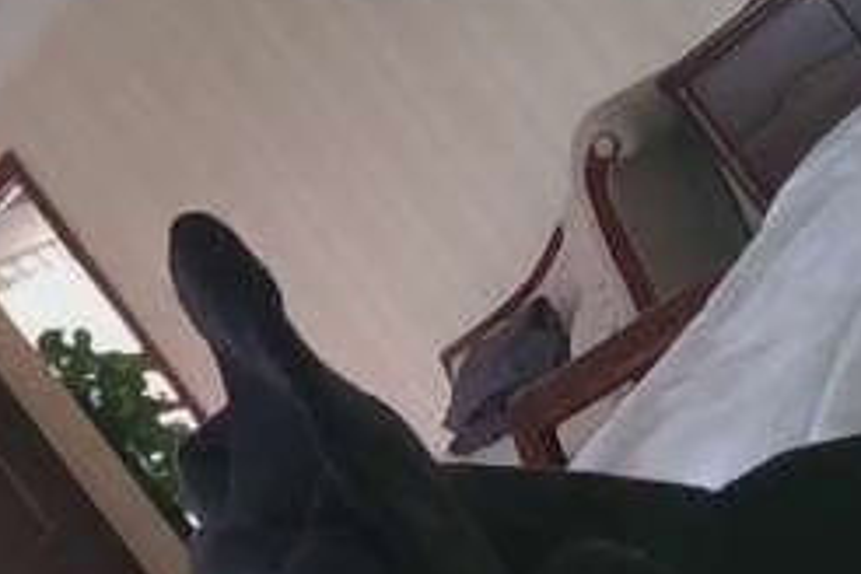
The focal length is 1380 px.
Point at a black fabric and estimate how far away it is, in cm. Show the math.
Location: (530, 344)
Edges: (452, 431), (554, 311)
Apparent size = √((554 − 452)² + (431 − 311)²) = 157 px
Physical size ≈ 40.8 cm
Depth = focal length × physical size ÷ apparent size = 1380 × 40.8 ÷ 157 = 358.6 cm
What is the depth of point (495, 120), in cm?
384.1
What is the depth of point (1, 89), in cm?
466.2
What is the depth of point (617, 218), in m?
2.99
